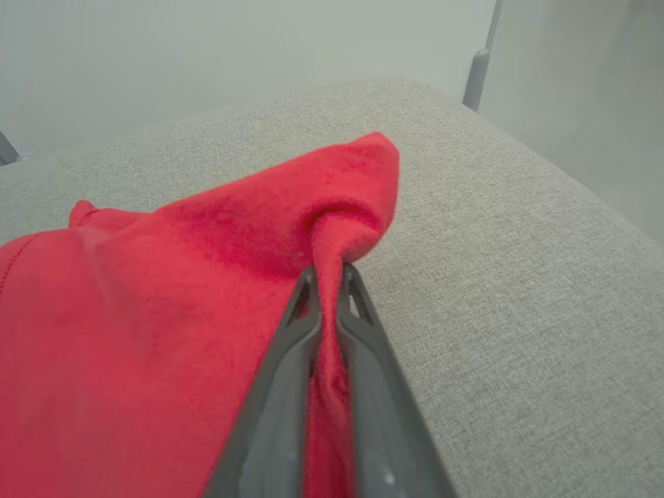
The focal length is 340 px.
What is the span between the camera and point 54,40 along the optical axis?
0.470 m

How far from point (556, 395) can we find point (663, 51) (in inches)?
59.65

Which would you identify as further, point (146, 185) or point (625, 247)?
point (146, 185)

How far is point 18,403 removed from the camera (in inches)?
4.93

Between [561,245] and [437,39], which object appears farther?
[437,39]

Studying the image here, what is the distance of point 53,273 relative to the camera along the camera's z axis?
0.153m

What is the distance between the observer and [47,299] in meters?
0.148

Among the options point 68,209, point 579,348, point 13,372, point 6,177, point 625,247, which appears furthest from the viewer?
point 6,177

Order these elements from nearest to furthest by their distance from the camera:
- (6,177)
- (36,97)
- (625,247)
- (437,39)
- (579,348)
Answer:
(579,348)
(625,247)
(6,177)
(36,97)
(437,39)

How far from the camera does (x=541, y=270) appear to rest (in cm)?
20.4

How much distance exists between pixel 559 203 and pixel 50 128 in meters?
0.728

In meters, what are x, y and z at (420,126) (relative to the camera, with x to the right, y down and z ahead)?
(0.082, -0.113, 0.320)

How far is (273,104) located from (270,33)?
0.309 m

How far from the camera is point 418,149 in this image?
0.956 ft

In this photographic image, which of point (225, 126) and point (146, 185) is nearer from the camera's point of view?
point (146, 185)

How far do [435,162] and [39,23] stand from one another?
0.591 meters

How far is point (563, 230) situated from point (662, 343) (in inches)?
3.19

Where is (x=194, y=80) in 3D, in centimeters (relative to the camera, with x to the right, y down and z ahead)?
(-24.0, -29.4, 58.0)

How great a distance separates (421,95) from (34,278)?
368 mm

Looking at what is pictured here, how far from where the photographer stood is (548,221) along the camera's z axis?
9.12 inches

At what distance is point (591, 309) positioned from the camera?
0.188 m

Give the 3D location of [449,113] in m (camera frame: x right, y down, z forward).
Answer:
(0.116, -0.134, 0.342)

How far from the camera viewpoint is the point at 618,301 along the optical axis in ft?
0.625
